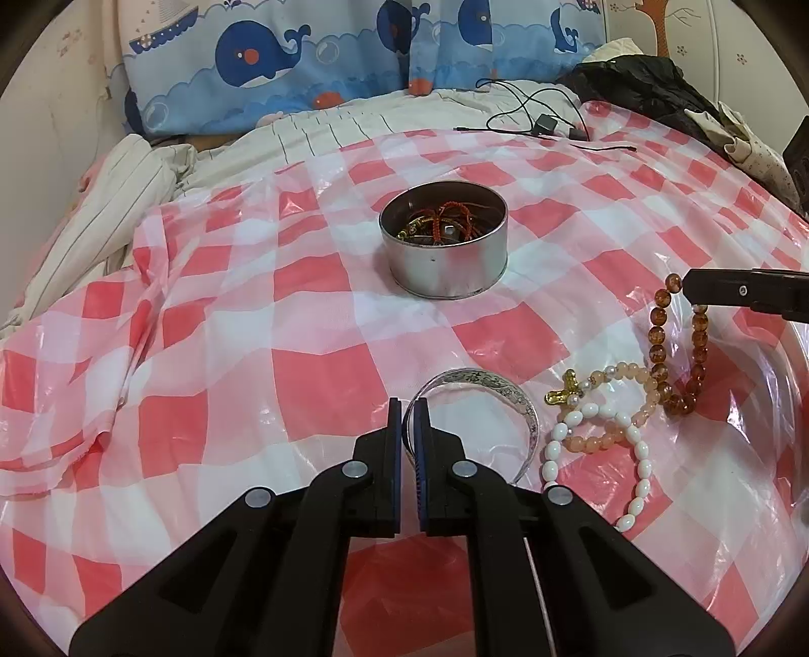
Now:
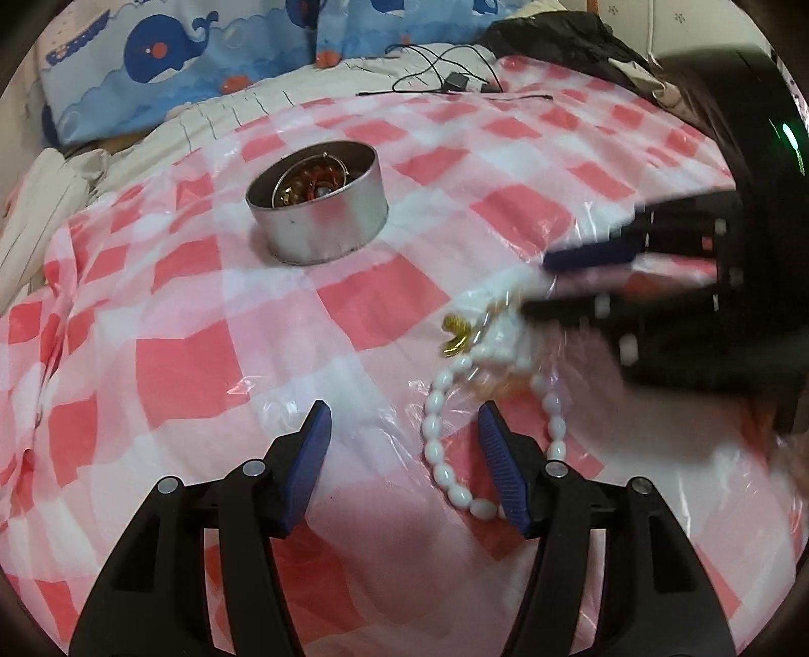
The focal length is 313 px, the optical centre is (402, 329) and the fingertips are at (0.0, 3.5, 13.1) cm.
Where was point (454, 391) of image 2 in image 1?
[570, 439]
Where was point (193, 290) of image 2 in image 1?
[325, 307]
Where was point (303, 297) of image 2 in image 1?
[442, 333]
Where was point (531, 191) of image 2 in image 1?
[632, 256]
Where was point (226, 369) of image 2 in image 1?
[371, 391]
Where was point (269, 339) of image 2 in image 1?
[412, 369]
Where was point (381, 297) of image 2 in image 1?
[513, 343]
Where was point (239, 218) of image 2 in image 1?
[358, 240]
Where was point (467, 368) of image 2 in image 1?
[583, 416]
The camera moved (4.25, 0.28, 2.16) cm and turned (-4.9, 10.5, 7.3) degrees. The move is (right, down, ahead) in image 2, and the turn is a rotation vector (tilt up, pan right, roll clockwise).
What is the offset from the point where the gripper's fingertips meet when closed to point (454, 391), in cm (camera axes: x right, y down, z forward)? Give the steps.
Same point in image 1: (570, 439)
Lens distortion: too large to triangulate
Estimated depth ≈ 12.7 cm
Right of the camera = (x − centre x) × depth ÷ focal length = (454 − 402) × 12.7 ÷ 313 = 2.1 cm
Down from the camera = (y − centre y) × depth ÷ focal length = (391 − 329) × 12.7 ÷ 313 = 2.5 cm
Offset = (right, down, depth) − fingertips = (2.1, 2.5, 12.7) − (0.0, 3.5, 13.1) = (2.1, -1.0, -0.4) cm
Would closing now pinch that exact spot? maybe
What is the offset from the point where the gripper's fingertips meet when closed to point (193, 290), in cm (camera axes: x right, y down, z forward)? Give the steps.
Same point in image 1: (325, 307)
Lens distortion: too large to triangulate
Estimated depth ≈ 16.3 cm
Right of the camera ≈ -13.1 cm
Down from the camera ≈ -2.5 cm
Offset = (right, down, depth) − fingertips = (-13.1, -2.5, 16.3) − (0.0, 3.5, 13.1) = (-13.1, -6.0, 3.2) cm
Would closing now pinch that exact spot? no
